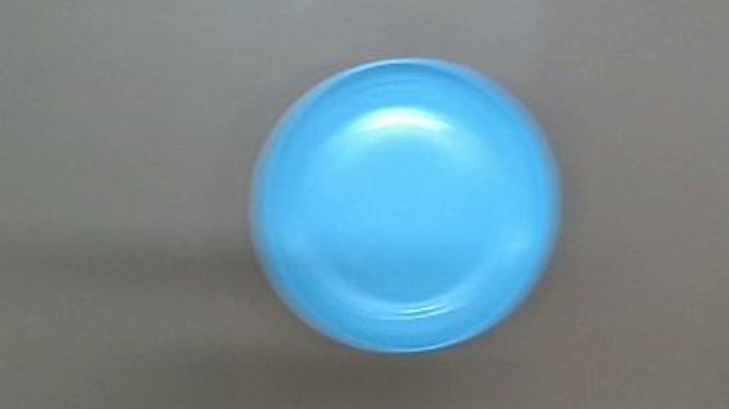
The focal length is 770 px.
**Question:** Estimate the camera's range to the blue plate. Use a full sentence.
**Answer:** In this image, the depth of the blue plate is roughly 532 millimetres.

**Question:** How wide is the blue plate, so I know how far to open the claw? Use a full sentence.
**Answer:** The width of the blue plate is 204 millimetres.

